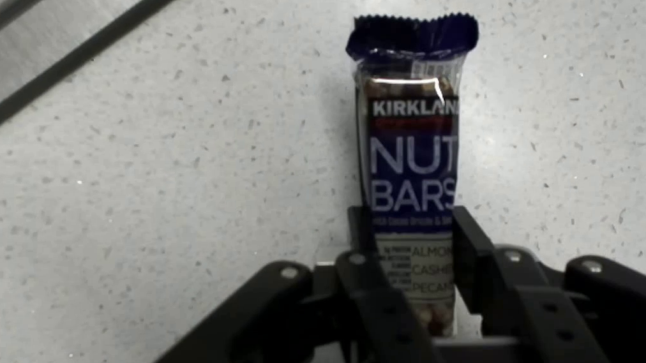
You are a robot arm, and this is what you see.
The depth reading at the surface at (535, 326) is 0.09 meters.
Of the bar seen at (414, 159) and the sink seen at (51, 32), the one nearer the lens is the bar.
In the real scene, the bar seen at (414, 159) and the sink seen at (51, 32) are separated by 0.15 meters, point to point.
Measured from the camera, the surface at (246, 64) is 0.20 meters away.
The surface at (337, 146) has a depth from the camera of 0.20 meters.
